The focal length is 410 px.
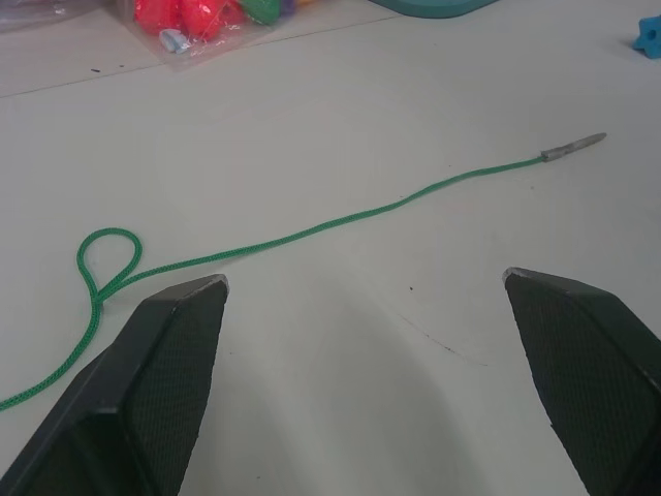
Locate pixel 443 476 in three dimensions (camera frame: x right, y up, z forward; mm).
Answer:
(35, -71, 123)

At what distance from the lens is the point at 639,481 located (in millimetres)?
62

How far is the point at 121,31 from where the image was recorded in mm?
320

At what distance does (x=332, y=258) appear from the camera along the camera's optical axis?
0.179 metres

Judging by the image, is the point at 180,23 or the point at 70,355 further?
the point at 180,23

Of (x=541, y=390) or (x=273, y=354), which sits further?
(x=273, y=354)

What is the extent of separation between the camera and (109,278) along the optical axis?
0.164 meters

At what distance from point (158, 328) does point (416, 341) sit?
0.110 metres

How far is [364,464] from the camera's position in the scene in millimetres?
126

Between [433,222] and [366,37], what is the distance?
8.58 inches

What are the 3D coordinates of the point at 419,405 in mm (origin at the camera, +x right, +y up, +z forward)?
(31, -55, 139)

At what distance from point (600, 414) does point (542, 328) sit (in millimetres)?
21

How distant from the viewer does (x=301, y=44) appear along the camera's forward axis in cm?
32.6

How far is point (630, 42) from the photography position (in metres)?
0.348

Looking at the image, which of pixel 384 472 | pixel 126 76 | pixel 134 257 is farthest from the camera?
pixel 126 76

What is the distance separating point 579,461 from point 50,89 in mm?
340

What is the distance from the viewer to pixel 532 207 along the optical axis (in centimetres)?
20.6

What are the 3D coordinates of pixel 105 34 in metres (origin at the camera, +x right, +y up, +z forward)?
(-0.177, 0.166, 0.316)

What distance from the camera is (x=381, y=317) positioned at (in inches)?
6.39

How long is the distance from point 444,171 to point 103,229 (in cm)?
17.2

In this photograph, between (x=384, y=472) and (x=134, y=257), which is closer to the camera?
(x=384, y=472)

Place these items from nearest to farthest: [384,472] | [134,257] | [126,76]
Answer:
[384,472], [134,257], [126,76]

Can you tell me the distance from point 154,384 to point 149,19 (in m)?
0.313
